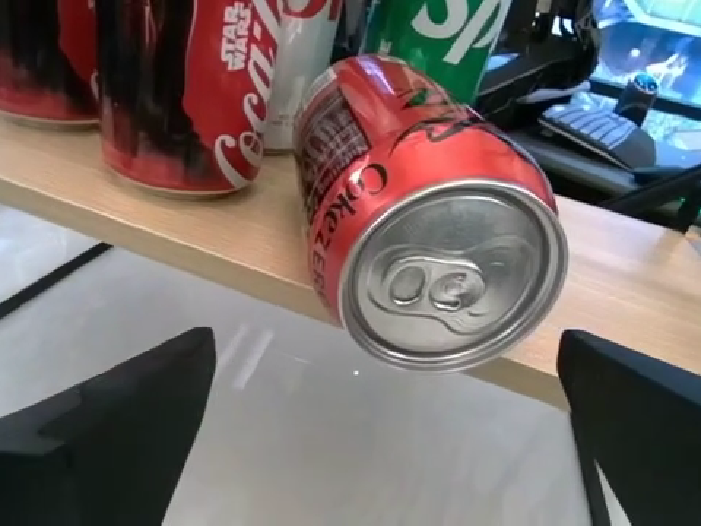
Input: the depth at pixel 395,285, in inches? Say it as you would aloud.
Output: five inches
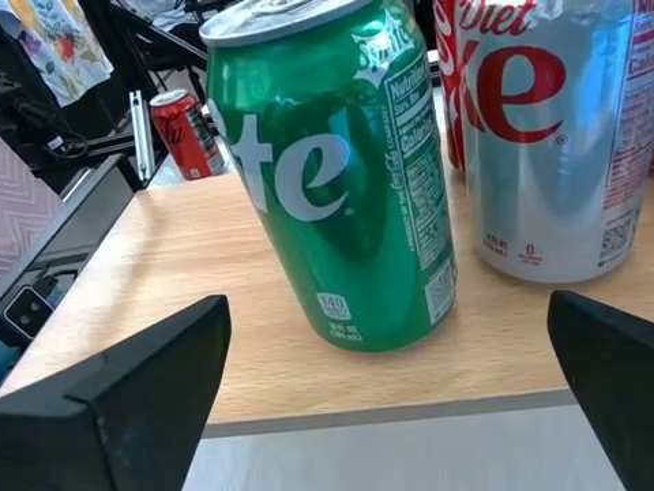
Input: the depth at pixel 22,426, in inches? Say it as you would aloud.
Output: two inches
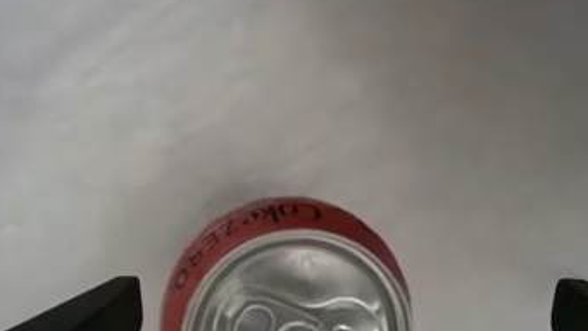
Input: the depth at pixel 75,190, in inches? Say it as you would aloud.
Output: nine inches
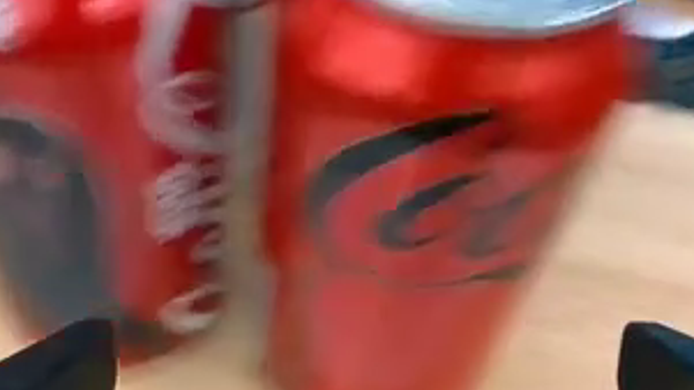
Input: the depth at pixel 130,201, in inches? Say it as you would aloud.
Output: six inches
